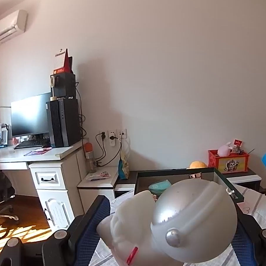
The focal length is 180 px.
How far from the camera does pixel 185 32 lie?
4.750 ft

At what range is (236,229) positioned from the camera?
0.234 ft

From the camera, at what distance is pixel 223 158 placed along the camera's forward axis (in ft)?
4.394

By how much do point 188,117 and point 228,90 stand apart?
1.528ft

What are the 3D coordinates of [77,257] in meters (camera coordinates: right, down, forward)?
(-0.027, 0.052, 0.062)

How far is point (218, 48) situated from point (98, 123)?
1.320 metres

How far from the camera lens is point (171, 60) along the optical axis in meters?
1.500

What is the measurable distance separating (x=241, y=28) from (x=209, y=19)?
1.149 ft

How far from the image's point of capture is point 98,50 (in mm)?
1561

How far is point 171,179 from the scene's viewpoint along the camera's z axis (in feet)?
1.989

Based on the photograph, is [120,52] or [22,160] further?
[120,52]

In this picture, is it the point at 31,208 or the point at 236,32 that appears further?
the point at 31,208

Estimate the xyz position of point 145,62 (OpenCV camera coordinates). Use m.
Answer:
(0.095, -0.631, 1.527)

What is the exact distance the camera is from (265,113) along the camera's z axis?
143.8 centimetres

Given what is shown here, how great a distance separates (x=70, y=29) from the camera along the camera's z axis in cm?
156.4

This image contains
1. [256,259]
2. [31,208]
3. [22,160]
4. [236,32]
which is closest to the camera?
[256,259]

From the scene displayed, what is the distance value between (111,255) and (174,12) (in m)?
1.848
